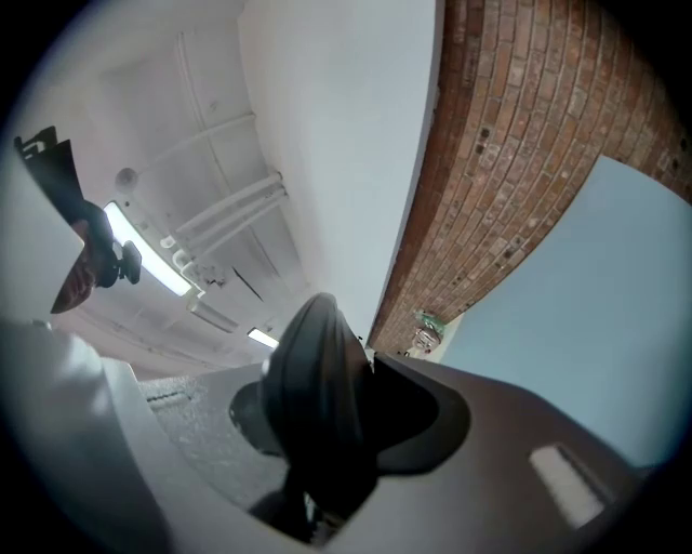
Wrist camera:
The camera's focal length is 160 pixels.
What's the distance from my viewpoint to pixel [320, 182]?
109 centimetres.

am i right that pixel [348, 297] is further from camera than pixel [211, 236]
Yep.

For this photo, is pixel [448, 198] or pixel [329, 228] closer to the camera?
Pixel [448, 198].

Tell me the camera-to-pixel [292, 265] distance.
277 centimetres.

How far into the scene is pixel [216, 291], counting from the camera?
163 centimetres.

